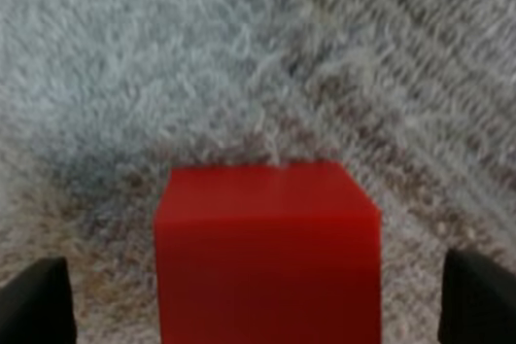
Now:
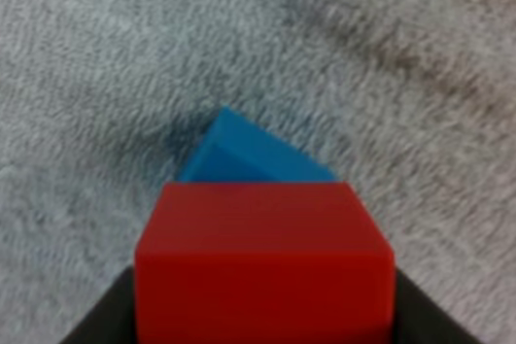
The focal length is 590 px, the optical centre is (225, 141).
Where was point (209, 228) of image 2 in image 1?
on the gripper
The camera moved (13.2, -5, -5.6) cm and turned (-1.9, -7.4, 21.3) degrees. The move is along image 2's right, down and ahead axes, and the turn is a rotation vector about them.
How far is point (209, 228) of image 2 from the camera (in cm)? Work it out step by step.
Same point in image 1: it moves with the camera, so can't triangulate
Depth ≈ 9.8 cm
